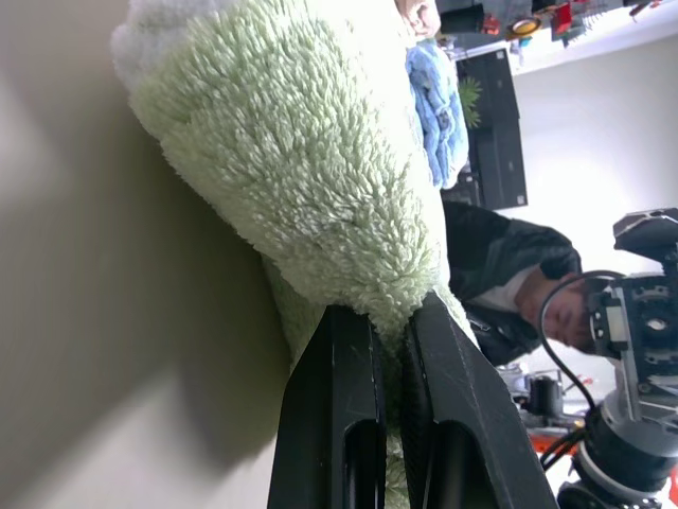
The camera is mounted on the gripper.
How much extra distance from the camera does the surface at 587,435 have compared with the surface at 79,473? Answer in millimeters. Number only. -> 258
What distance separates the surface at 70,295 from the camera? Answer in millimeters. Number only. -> 70
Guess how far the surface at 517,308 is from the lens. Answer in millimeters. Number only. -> 949
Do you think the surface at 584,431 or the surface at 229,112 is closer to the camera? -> surface at 229,112
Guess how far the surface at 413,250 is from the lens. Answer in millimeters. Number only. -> 75
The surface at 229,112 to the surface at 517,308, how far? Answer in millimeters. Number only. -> 991
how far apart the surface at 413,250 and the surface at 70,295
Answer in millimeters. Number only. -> 59
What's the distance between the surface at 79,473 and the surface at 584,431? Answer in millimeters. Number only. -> 370
